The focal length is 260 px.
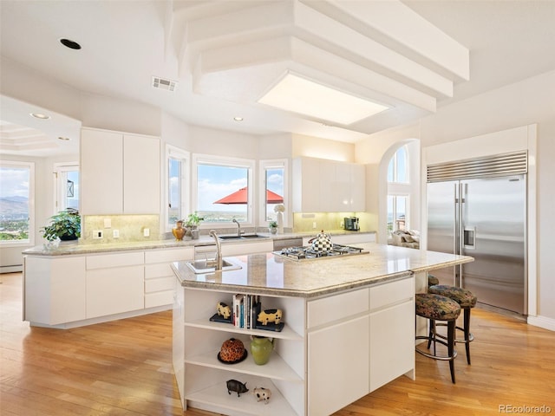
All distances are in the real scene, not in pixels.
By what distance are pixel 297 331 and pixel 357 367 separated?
1.79 ft

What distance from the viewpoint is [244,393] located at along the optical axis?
1.86 meters

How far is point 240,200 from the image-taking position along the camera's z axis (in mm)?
5207

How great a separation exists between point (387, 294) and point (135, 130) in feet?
12.5

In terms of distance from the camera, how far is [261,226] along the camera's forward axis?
5281 mm

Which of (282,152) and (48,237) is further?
(282,152)

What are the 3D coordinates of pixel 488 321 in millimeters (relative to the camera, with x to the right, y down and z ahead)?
(2573, 1379, 3213)

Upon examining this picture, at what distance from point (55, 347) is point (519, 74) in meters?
5.84

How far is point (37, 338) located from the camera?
2.81 metres

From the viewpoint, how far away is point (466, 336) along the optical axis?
2381 millimetres

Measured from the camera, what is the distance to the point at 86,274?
3.07 m

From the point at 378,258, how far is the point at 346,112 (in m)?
1.44

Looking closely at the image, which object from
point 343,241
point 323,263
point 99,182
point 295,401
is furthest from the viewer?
point 343,241

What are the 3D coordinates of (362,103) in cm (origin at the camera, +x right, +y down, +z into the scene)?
(75, -93, 234)

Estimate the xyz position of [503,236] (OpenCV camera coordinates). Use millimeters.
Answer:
(2854, 356, 3330)

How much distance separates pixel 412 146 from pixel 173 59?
8230mm

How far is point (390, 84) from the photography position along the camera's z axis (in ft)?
7.35

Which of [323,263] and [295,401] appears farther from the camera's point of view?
[323,263]

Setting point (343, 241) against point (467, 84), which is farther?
point (343, 241)

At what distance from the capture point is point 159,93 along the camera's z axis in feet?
11.2

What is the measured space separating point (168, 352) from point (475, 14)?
3.94m

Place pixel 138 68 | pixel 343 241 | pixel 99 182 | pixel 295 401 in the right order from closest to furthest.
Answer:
pixel 295 401, pixel 138 68, pixel 99 182, pixel 343 241

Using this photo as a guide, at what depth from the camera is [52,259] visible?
2947 millimetres
